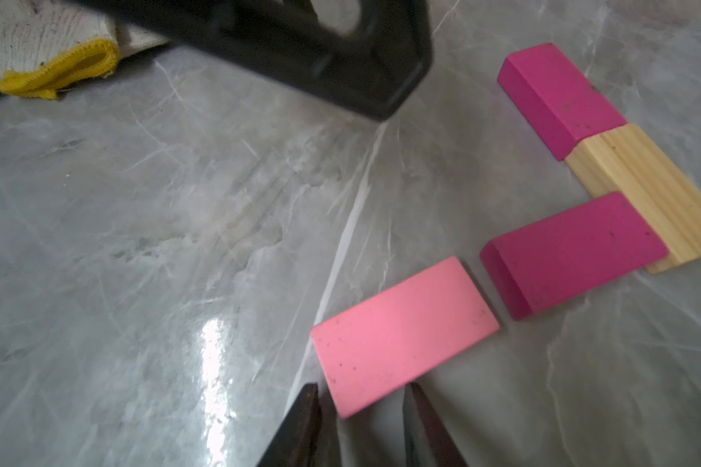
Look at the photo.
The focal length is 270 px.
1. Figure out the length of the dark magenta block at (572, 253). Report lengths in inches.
2.4 inches
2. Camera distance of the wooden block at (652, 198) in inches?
4.4 inches
